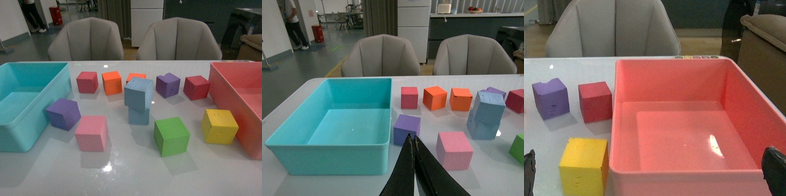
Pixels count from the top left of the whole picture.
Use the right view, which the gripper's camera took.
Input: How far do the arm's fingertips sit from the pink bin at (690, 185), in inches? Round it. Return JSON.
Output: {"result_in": 10}
